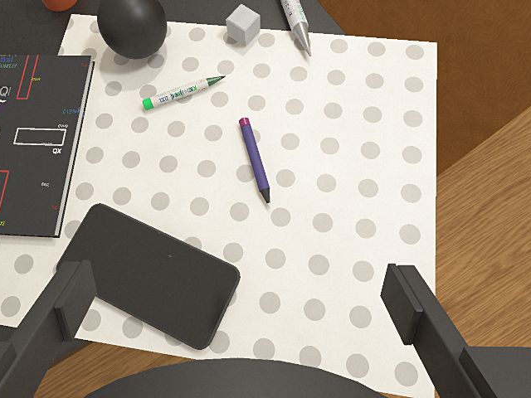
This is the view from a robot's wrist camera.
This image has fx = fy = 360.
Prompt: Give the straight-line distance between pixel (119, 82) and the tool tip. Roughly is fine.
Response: Something like 32 cm.

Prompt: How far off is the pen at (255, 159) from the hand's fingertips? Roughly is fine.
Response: Close to 22 cm.

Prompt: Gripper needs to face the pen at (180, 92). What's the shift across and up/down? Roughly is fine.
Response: I'd say 6 cm to the left and 1 cm up.

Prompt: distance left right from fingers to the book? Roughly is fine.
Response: About 22 cm to the left.

